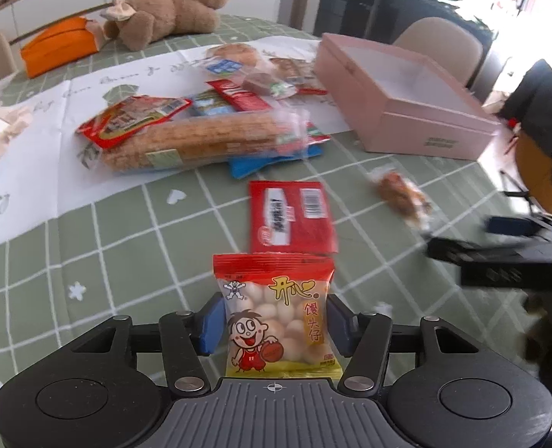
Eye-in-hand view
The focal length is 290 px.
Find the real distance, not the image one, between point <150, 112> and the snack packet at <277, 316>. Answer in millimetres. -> 207 millimetres
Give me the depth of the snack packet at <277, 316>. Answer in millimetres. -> 136 millimetres
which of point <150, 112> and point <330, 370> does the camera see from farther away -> Point <150, 112>
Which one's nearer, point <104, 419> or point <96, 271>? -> Point <104, 419>
